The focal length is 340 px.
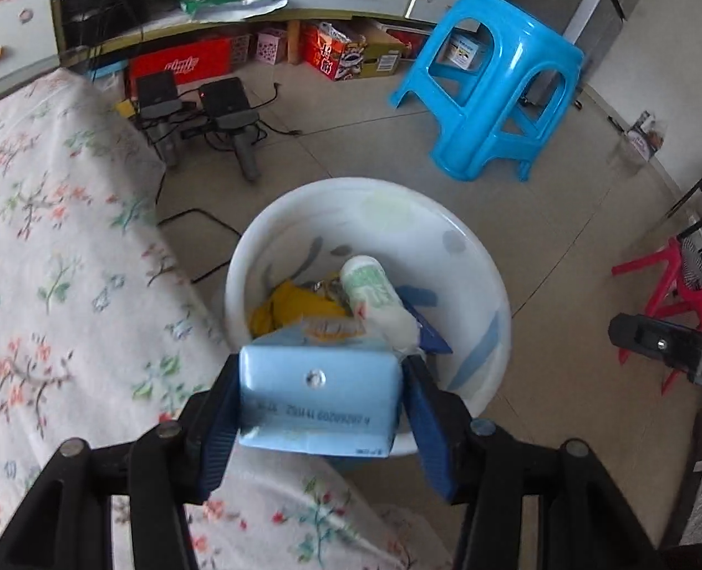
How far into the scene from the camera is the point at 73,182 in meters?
0.162

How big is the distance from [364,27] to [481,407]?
1.177 meters

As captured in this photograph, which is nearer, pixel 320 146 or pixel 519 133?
pixel 320 146

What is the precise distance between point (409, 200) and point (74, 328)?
0.235 m

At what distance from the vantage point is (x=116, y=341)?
0.435ft

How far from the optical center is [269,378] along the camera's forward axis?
99mm

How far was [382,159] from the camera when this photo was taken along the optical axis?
2.481 feet

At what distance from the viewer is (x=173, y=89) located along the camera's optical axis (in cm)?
52.9

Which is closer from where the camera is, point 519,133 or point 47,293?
point 47,293

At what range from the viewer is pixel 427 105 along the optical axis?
2.555ft

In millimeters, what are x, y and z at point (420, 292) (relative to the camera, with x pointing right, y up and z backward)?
(64, -7, -311)

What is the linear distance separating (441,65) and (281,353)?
3.626ft

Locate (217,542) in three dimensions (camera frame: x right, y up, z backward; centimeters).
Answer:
(-5.3, -10.9, -10.5)

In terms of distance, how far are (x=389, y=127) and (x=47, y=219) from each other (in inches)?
33.08

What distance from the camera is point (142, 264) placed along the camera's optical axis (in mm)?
157

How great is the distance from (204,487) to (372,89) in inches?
42.38

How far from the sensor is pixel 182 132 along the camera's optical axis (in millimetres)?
562

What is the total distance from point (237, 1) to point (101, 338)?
791 millimetres

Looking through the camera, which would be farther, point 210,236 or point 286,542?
point 210,236

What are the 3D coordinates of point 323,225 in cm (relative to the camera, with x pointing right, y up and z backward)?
(-2.2, 4.7, -26.7)

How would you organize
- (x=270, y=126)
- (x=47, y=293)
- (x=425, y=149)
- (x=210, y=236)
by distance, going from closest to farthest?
(x=47, y=293) < (x=210, y=236) < (x=270, y=126) < (x=425, y=149)

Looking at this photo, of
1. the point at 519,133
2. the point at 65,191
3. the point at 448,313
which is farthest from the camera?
the point at 519,133

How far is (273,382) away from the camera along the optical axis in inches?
3.90
